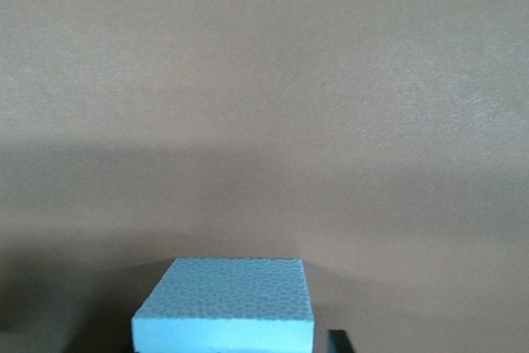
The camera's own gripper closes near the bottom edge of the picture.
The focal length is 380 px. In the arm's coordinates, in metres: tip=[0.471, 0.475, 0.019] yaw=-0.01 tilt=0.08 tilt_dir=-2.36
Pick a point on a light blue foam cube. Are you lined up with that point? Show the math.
Light blue foam cube: at (221, 341)
Going straight down, the gripper lands at: (240, 343)
Offset right in the image ≈ 0.000 m
Offset up in the image ≈ 0.025 m
Image right, in the arm's axes = (cos(yaw), sin(yaw)) = (cos(-0.01), sin(-0.01)) = (1.000, -0.010)
Image up, in the arm's axes = (-sin(yaw), cos(yaw)) = (0.010, 1.000)
Move = offset right × image right + offset up × image up = 0.000 × (1.000, -0.010) + 0.025 × (0.010, 1.000) = (0.000, 0.025) m
Goal = tip + move = (0.471, 0.475) + (0.000, 0.025) = (0.471, 0.500) m
Distance to move = √(0.000² + 0.025²) = 0.025 m
Lined up (within 0.02 m)? 0.025 ≥ 0.02, so no
